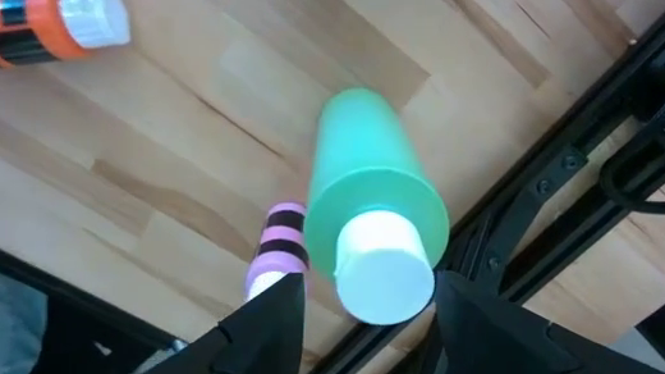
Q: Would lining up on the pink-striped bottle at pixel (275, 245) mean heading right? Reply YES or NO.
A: NO.
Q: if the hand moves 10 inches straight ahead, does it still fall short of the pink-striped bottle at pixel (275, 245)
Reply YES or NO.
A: NO.
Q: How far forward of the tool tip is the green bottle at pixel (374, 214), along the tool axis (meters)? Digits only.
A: 0.022
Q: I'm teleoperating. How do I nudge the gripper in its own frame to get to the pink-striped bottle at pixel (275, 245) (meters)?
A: left by 0.047; down by 0.038; forward by 0.116
